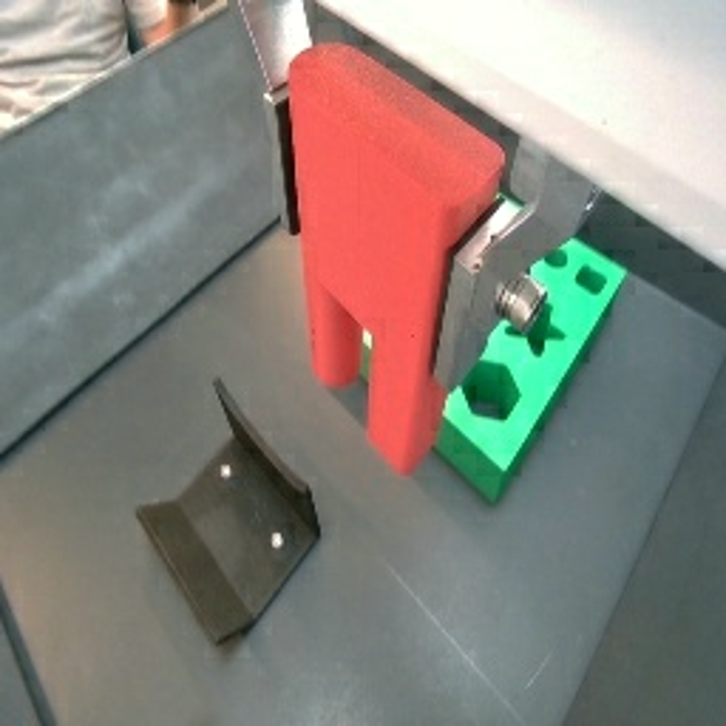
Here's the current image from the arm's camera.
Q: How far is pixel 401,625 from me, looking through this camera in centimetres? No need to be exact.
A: I'd say 36 centimetres.
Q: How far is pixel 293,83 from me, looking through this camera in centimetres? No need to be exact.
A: I'd say 12 centimetres.
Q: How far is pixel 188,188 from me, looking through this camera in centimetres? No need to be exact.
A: I'd say 55 centimetres.
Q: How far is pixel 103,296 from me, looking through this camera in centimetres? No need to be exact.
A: I'd say 50 centimetres.
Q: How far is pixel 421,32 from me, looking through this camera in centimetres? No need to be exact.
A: I'd say 8 centimetres.
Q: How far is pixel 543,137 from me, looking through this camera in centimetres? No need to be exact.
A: I'd say 7 centimetres.
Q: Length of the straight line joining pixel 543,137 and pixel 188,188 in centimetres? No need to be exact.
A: It comes to 55 centimetres.
